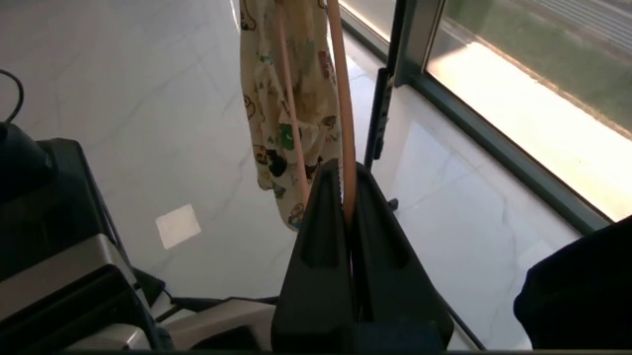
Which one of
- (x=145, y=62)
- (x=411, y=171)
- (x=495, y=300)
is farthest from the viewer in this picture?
(x=145, y=62)

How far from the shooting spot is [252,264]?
1.159 meters

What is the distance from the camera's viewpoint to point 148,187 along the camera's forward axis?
4.401 feet

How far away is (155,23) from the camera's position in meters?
2.086

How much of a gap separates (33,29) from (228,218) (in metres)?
2.097

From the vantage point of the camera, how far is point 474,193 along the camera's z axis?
1300 millimetres

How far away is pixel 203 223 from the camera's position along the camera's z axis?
1.243 metres

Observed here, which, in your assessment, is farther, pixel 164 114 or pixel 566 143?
pixel 164 114

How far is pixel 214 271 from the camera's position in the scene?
1.138m

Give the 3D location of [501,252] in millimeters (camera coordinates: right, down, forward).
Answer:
(676, 272, 1159)

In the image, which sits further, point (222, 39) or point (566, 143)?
point (222, 39)

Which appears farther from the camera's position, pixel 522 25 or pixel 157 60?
pixel 157 60

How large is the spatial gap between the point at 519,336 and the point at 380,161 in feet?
2.607

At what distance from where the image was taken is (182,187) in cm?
133.7

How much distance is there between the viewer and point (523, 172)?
128.7 cm

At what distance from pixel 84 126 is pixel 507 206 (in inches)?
76.67

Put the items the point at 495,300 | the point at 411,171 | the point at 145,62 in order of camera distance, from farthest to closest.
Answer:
1. the point at 145,62
2. the point at 411,171
3. the point at 495,300

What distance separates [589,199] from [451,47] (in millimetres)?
830

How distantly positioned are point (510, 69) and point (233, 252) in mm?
1276

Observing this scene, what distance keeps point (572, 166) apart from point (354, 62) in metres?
1.130

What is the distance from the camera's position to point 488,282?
1.110 meters

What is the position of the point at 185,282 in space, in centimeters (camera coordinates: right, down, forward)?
(-45.2, 36.4, 111.5)

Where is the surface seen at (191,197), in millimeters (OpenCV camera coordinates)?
(-505, 80, 1311)
